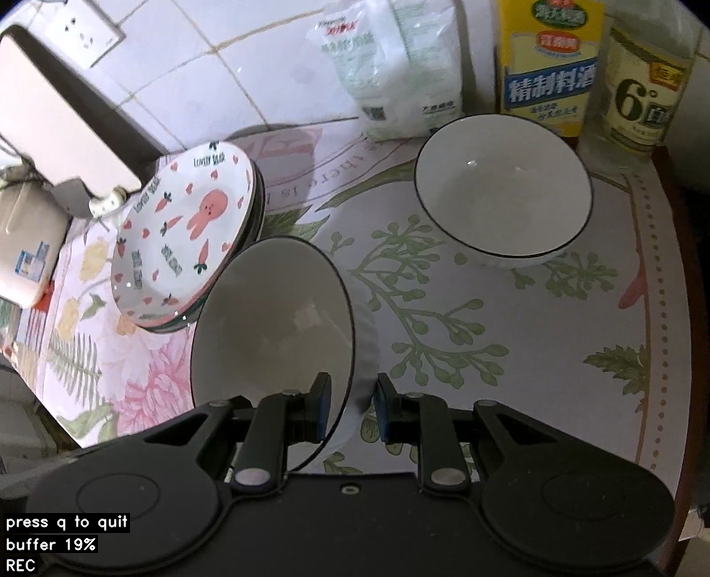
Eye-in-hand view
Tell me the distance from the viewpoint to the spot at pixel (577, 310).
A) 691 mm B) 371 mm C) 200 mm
C) 200 mm
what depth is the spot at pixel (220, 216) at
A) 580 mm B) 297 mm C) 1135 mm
B) 297 mm
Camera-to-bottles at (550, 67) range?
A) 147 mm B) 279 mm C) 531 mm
A) 147 mm
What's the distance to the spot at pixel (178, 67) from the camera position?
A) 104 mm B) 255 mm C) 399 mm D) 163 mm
B) 255 mm
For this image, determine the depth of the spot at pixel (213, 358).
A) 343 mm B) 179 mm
B) 179 mm
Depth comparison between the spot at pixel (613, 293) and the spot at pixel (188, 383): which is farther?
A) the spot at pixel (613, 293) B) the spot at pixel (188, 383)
B) the spot at pixel (188, 383)
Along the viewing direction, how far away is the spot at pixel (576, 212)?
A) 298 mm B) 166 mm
B) 166 mm
